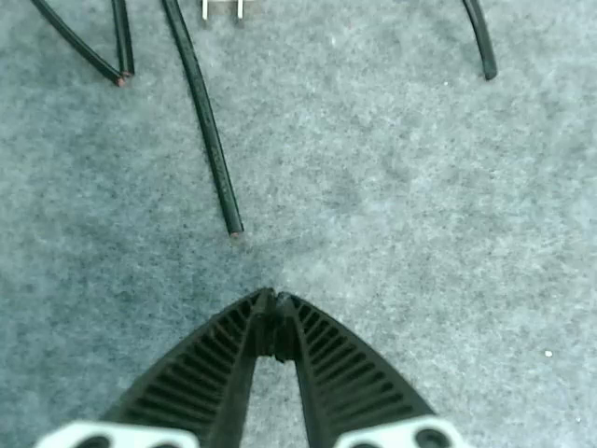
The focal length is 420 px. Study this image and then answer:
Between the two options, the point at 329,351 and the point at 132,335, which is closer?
the point at 329,351

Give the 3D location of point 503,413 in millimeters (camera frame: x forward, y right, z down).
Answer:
(140, 64, 63)

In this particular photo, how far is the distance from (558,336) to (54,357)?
16.6cm

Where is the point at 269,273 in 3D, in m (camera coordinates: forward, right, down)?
(0.141, -0.014, 0.016)

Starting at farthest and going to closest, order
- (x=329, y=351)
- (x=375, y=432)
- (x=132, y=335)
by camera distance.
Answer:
1. (x=132, y=335)
2. (x=329, y=351)
3. (x=375, y=432)

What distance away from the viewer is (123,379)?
5.28 inches

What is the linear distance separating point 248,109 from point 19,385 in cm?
11.6

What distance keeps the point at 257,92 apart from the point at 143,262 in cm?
7.1

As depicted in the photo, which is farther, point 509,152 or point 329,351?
point 509,152

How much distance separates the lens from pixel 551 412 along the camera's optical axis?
0.461 feet

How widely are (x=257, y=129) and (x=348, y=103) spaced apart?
3.4 cm

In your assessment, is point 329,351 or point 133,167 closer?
point 329,351

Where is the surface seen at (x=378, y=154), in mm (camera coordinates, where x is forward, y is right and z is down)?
(150, 25, -25)

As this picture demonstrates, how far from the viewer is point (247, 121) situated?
14.9cm

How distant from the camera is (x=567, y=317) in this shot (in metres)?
0.145

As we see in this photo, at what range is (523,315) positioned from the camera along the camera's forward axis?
14.5cm

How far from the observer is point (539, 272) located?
0.147 meters

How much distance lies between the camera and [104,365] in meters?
0.134

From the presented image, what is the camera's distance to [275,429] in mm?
134

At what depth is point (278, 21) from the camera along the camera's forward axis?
0.156m

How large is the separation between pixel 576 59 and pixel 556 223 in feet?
0.216

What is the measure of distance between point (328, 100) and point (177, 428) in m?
0.115

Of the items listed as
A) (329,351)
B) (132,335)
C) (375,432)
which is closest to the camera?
(375,432)
